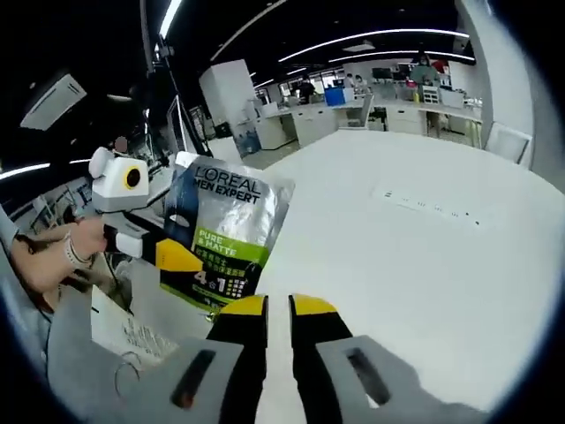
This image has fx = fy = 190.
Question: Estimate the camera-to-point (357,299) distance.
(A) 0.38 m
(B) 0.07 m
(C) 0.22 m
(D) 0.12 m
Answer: (C)

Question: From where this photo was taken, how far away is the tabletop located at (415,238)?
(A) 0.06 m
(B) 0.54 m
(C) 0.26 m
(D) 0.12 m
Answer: (C)

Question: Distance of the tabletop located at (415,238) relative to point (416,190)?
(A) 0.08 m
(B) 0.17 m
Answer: (B)

